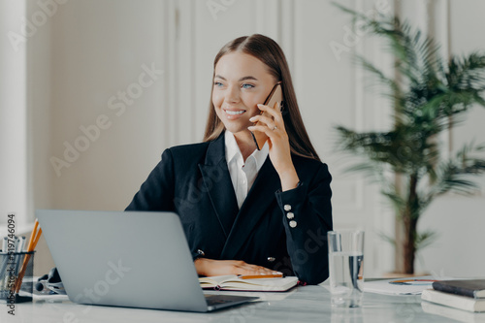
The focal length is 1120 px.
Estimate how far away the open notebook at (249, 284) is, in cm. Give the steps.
Endpoints: (199, 282), (297, 285)
True span ≈ 23.2 cm
Apparent span = √((297 − 199)² + (285 − 282)²) = 98 px
Depth = focal length × true span ÷ apparent span = 1120 × 23.2 ÷ 98 = 265.1 cm
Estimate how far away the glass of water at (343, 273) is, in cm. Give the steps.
Endpoints: (345, 230), (345, 307)
True span ≈ 16.3 cm
Apparent span = 307 − 230 = 77 px
Depth = focal length × true span ÷ apparent span = 1120 × 16.3 ÷ 77 = 237.1 cm
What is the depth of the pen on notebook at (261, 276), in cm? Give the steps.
Endpoints: (239, 278), (283, 275)
True span ≈ 10.8 cm
Apparent span = √((283 − 239)² + (278 − 275)²) = 44 px
Depth = focal length × true span ÷ apparent span = 1120 × 10.8 ÷ 44 = 274.9 cm
